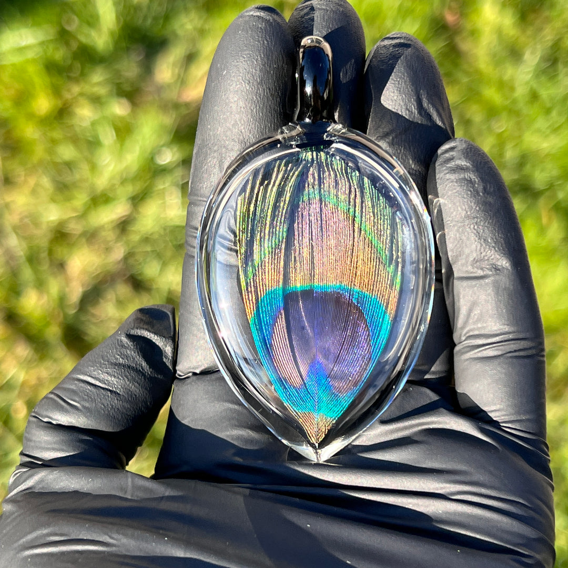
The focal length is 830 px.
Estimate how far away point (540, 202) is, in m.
0.199
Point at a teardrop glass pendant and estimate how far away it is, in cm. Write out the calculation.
Location: (315, 272)
Opposite edges: (312, 36), (318, 459)
Size in pixels = √((318 - 312)² + (459 - 36)²) = 423 px
Actual size ≈ 8.4 cm
Distance = focal length · actual size / size in pixels = 830 · 8.4 / 423 = 16.5 cm
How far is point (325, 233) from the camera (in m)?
0.168
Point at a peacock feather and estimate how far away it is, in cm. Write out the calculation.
Location: (317, 279)
Opposite edges: (311, 149), (322, 438)
Size in pixels = √((322 - 311)² + (438 - 149)²) = 289 px
Actual size ≈ 5.8 cm
Distance = focal length · actual size / size in pixels = 830 · 5.8 / 289 = 16.7 cm
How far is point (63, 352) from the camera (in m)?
0.202
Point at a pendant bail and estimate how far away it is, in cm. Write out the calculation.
Location: (314, 81)
Opposite edges: (314, 36), (314, 121)
Size in pixels = 121 - 36 = 85 px
Actual size ≈ 1.6 cm
Distance = focal length · actual size / size in pixels = 830 · 1.6 / 85 = 15.6 cm
